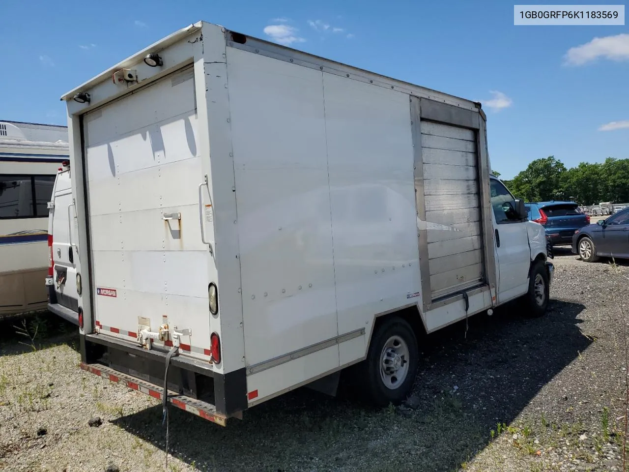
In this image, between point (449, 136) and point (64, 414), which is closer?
point (64, 414)

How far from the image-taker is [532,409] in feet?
13.5

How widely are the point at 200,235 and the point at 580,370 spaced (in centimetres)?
428

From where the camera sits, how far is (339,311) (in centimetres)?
371

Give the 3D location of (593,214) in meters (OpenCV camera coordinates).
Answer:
(25.14, -1.92, 41.31)

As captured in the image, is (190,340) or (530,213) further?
(530,213)

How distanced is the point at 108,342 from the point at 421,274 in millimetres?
3020

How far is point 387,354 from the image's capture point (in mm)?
4293

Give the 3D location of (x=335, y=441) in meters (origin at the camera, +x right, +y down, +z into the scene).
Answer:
(0.17, 1.67, 3.74)

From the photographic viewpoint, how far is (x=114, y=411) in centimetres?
457

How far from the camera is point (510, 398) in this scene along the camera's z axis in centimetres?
438

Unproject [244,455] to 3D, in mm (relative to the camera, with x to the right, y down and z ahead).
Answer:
(-547, 1714, 3586)

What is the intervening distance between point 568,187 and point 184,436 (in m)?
87.7

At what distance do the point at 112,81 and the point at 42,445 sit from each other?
3.20m

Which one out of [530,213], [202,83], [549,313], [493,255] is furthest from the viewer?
[530,213]

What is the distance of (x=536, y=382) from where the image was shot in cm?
470

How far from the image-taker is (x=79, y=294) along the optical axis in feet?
14.9

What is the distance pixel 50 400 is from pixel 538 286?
680 cm

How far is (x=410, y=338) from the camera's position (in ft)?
14.8

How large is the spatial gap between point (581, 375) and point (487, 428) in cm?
165

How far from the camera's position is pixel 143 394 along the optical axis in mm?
5020

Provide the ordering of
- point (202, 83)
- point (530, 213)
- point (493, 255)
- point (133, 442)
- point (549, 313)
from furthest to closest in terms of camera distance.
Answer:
point (530, 213) → point (549, 313) → point (493, 255) → point (133, 442) → point (202, 83)

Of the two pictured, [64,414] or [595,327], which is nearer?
[64,414]
